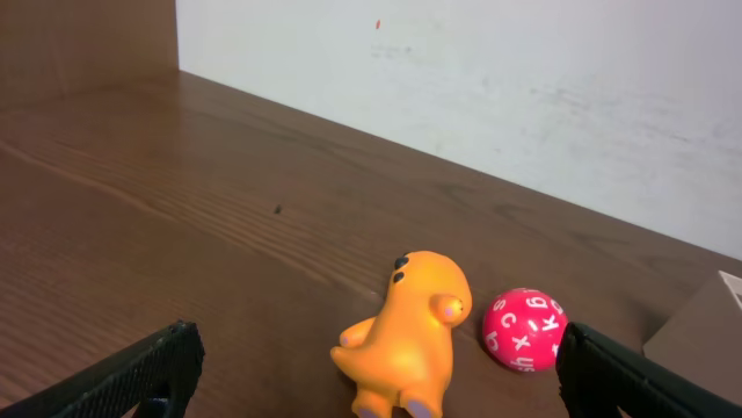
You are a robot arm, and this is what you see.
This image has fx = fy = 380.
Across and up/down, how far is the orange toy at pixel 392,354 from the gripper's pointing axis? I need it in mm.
11 right; 101 down
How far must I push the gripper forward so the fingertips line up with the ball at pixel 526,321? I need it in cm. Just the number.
14.6
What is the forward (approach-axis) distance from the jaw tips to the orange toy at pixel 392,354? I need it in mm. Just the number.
90
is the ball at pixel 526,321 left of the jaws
No.
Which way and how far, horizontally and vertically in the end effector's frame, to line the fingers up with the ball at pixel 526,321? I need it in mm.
115 right; 127 down
